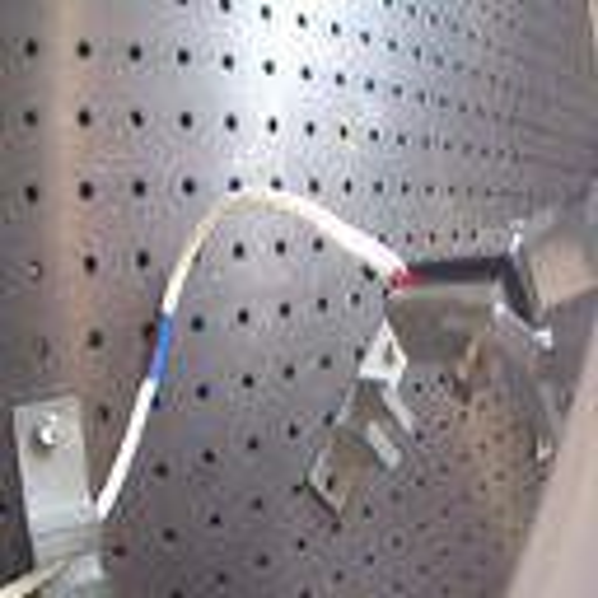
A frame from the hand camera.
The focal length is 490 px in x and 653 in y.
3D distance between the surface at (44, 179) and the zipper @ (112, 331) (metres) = No zipper in view.
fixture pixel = (371, 436)
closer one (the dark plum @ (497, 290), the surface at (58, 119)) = Dark plum not found.
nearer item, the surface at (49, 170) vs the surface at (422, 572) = surface at (49, 170)
